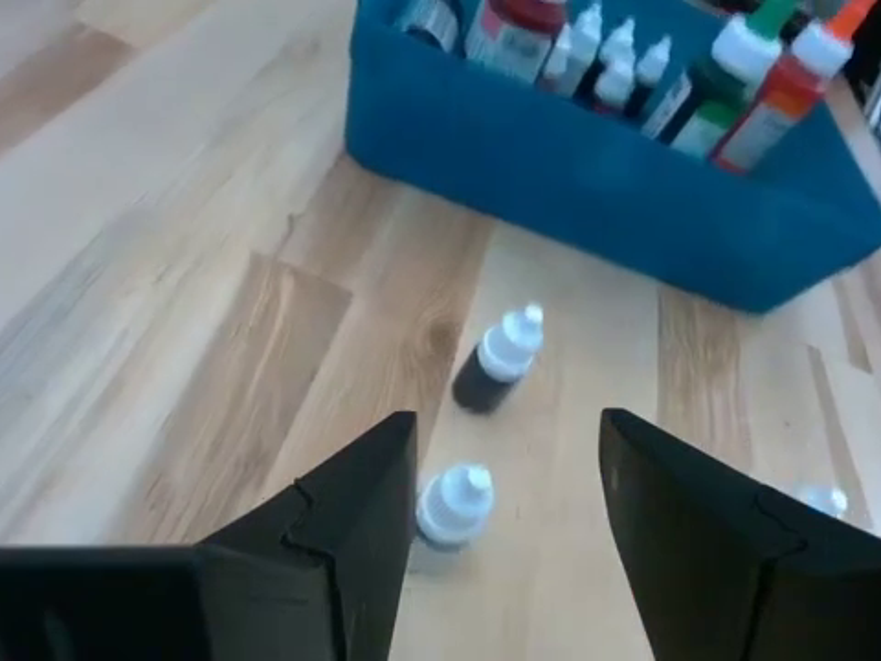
If the image is turned a quarter turn clockwise, does the dark bottle @ x=494, y=369 end up lower or higher than the rounded white cap @ x=819, y=48?
Answer:
higher
Taking error as where the robot ended minus where it should be, in image x increasing rightward: if it should be at the rounded white cap @ x=819, y=48 but ended at the dark bottle @ x=494, y=369, is the error positive or negative?
Answer:
negative
In the OpenGL convention, where the camera looks down the negative z axis, which object has the more negative z value, the rounded white cap @ x=819, y=48 or the dark bottle @ x=494, y=369?
Answer:
the rounded white cap
Suppose the dark bottle @ x=494, y=369 were placed in the rounded white cap @ x=819, y=48's spot. Would it appear smaller in the camera image than it does now?
Answer:
yes
